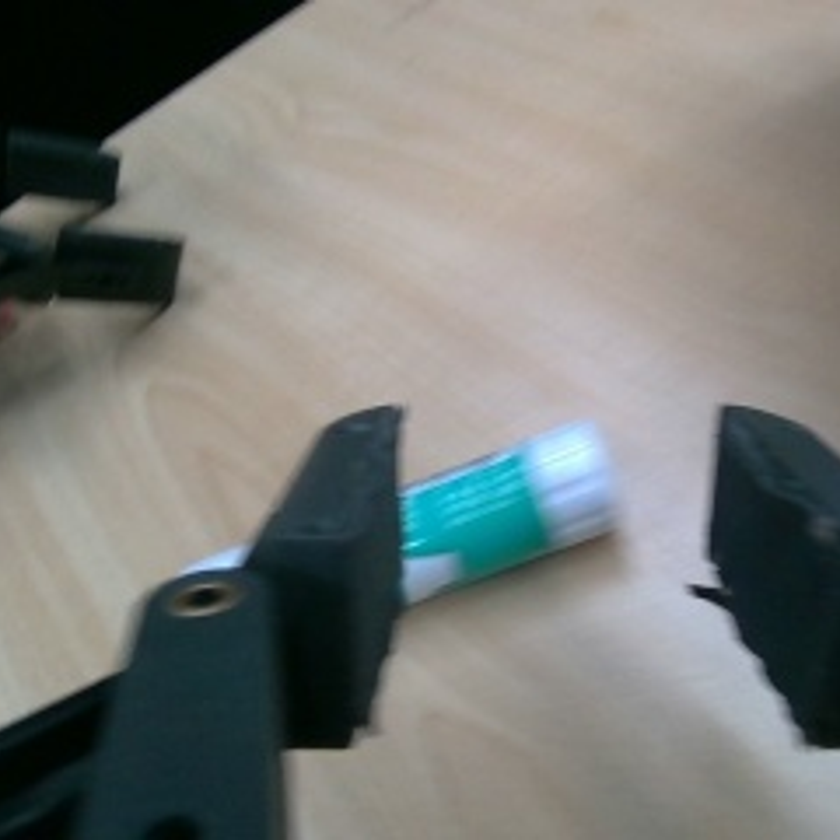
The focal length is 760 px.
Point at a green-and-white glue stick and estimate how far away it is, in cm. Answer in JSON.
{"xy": [516, 505], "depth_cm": 15.8}
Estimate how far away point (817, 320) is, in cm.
19.1
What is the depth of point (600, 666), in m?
0.156
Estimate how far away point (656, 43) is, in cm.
28.1
